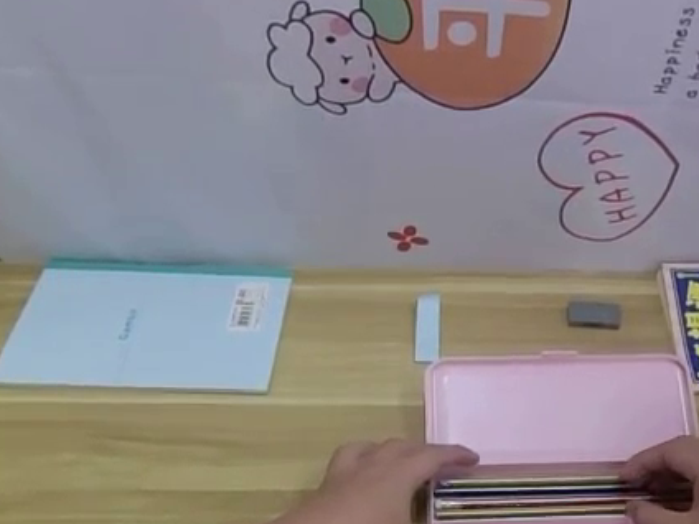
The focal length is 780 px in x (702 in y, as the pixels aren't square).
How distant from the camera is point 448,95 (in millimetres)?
574

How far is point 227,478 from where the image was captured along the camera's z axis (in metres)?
0.566

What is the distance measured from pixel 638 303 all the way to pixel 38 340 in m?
0.498

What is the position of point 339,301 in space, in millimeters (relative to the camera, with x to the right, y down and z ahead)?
(-8, 38, 691)

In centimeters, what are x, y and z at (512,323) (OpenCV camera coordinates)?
(13.6, 5.6, 65.3)

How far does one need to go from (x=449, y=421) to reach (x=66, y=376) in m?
0.301

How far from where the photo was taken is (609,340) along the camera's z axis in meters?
0.616

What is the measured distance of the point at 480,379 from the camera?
1.800ft

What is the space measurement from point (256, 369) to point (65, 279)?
20.0 cm

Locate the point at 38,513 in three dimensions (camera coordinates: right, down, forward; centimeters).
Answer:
(-20.9, 18.9, 54.7)

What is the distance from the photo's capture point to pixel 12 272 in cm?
74.0

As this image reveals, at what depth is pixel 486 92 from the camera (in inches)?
22.52

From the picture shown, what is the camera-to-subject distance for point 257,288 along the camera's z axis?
70.3cm

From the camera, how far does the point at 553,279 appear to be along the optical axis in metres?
0.711

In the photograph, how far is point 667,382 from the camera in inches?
21.46
